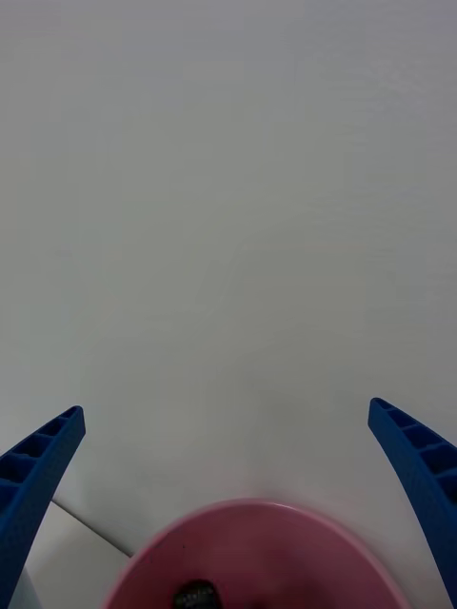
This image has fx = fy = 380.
> The bin near column 257, row 520 — depth?
A) 9.9 in
B) 4.5 in
C) 2.1 in
D) 21.8 in
A
> The surface at column 199, row 523 — depth?
A) 18.3 in
B) 34.0 in
C) 63.3 in
D) 9.8 in
D
> The surface at column 226, row 428 — depth?
A) 22.5 in
B) 10.3 in
B
